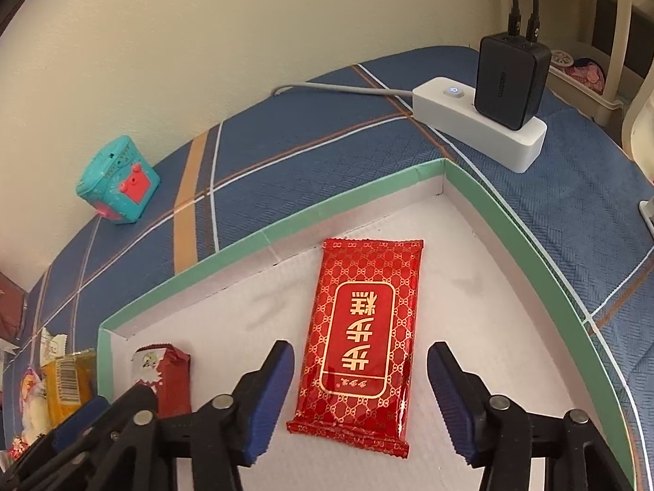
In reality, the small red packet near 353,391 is 54 mm wide.
